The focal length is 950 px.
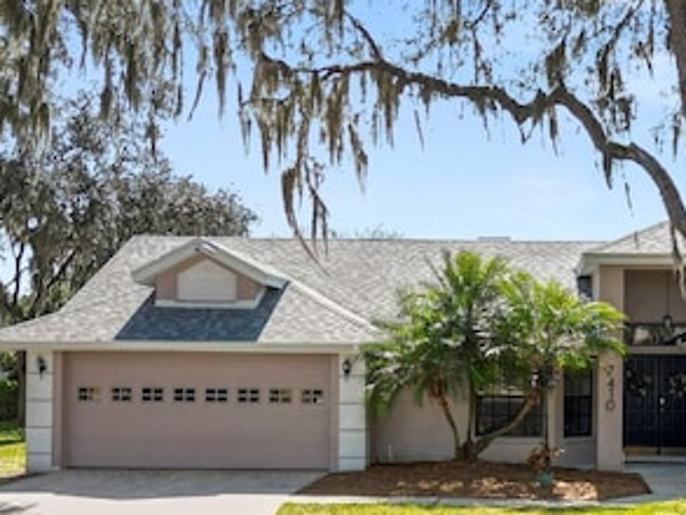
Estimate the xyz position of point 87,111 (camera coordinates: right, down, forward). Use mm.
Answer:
(-7209, -4098, 29614)

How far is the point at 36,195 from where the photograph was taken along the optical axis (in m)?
28.4

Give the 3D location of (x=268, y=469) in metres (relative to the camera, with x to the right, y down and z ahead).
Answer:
(-1.23, 3.51, 15.76)

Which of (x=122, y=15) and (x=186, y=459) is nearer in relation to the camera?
(x=122, y=15)

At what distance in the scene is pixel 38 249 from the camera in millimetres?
29295

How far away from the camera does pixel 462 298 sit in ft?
47.1

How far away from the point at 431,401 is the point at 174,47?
7.52 meters

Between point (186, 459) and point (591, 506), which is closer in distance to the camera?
point (591, 506)

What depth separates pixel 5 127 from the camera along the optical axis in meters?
14.6

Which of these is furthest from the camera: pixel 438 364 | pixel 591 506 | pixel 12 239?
pixel 12 239

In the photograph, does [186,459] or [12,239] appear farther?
[12,239]

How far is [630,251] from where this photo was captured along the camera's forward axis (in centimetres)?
1592

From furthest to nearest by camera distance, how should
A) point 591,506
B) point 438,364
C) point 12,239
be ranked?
1. point 12,239
2. point 438,364
3. point 591,506

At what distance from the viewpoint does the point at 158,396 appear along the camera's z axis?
53.5 feet

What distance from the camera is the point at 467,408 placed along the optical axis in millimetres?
15549

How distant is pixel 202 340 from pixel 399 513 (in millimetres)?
5487

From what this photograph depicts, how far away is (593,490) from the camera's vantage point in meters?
13.2

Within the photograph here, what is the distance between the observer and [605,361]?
601 inches

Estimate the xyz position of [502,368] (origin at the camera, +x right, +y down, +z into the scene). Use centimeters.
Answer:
(240, 167, 1408)

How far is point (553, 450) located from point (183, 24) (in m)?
8.13

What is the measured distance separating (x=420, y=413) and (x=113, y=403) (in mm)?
5109

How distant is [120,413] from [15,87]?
5.34 m

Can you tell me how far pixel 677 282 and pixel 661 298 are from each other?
815 mm
